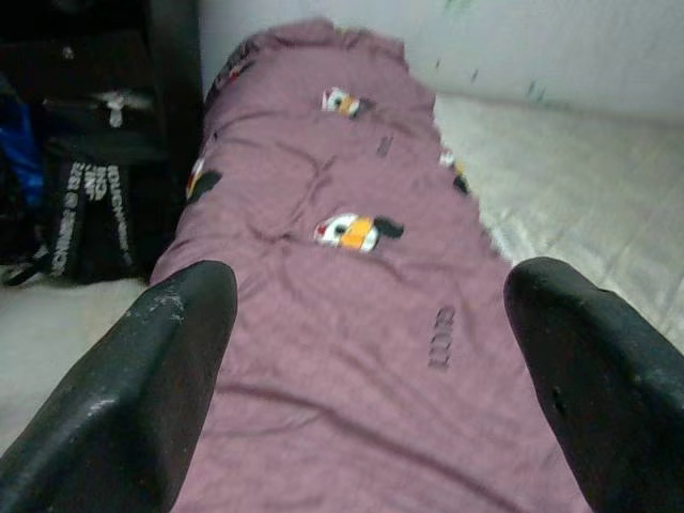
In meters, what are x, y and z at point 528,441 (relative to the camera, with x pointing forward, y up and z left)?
(0.430, -0.184, -0.181)

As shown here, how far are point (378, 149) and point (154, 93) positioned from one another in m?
0.495

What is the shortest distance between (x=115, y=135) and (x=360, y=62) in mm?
608

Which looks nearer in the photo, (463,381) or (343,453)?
(343,453)

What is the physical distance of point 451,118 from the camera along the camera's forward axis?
1.157m

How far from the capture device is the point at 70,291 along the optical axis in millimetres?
1034

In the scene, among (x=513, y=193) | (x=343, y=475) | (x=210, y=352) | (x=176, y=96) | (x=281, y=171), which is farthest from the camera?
(x=176, y=96)

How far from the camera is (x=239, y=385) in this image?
43.5 centimetres

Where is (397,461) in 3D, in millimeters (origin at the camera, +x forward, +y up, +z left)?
(401, -189, -47)

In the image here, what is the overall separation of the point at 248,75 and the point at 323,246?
1.942 feet

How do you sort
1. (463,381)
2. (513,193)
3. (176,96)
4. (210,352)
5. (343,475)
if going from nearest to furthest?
(210,352) < (343,475) < (463,381) < (513,193) < (176,96)

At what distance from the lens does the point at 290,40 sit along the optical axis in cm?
111.5

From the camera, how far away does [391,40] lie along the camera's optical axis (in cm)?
118.9

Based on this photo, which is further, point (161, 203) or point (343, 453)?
point (161, 203)

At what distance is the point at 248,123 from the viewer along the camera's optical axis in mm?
882

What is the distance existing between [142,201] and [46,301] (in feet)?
1.076

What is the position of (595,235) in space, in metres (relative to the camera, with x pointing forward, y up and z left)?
(0.804, 0.039, -0.463)

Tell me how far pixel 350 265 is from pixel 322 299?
7.9cm

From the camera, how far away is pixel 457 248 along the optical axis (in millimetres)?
661

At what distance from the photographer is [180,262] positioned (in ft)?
1.937

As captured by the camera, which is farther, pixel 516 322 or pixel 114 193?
pixel 114 193

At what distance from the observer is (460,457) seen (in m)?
0.407

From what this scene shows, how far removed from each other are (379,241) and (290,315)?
0.664 feet
